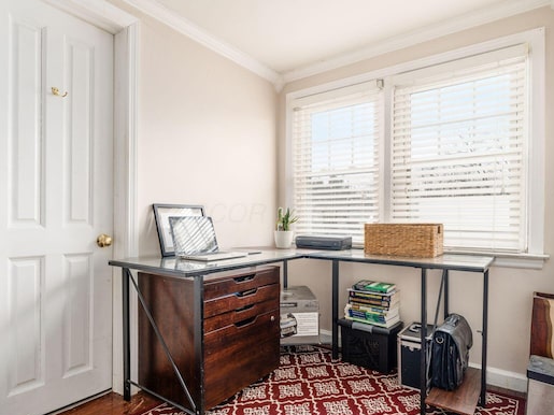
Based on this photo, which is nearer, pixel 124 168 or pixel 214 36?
pixel 124 168

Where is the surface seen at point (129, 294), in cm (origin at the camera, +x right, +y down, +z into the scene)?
(-87, 51, 206)

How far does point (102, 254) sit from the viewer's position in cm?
207

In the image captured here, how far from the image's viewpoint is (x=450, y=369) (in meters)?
2.06

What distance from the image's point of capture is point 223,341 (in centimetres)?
189

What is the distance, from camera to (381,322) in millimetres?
2475

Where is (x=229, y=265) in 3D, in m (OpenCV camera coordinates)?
(-0.24, 0.29, 1.79)

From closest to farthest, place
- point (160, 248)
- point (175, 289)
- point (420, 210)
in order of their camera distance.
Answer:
point (175, 289) → point (160, 248) → point (420, 210)

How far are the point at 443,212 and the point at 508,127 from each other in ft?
2.13

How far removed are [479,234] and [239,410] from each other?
1856 millimetres

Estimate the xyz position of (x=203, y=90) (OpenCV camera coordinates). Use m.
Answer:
(-0.54, -0.86, 2.62)

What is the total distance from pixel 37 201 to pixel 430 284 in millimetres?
2514

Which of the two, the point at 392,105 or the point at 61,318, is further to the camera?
the point at 392,105

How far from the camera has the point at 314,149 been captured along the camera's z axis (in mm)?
3207

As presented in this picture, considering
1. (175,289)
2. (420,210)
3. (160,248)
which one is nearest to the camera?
(175,289)

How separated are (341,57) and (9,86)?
231 centimetres

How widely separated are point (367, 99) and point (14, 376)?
2904mm

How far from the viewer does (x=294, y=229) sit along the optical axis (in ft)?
10.8

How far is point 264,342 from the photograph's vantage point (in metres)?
2.22

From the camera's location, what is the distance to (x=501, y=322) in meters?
2.34

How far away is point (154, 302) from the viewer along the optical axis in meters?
2.00

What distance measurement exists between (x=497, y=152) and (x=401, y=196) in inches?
25.8

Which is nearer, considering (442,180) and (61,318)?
(61,318)
